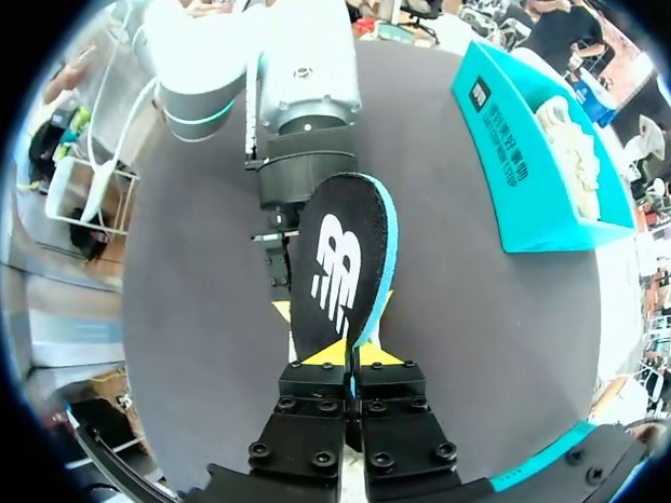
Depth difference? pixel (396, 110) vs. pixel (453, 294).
Depth difference is 73 millimeters.
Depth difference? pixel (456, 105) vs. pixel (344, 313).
Depth difference is 226 millimeters.
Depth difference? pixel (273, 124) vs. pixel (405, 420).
Depth difference is 115 millimeters.
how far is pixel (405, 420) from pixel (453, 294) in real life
It's about 232 millimeters.
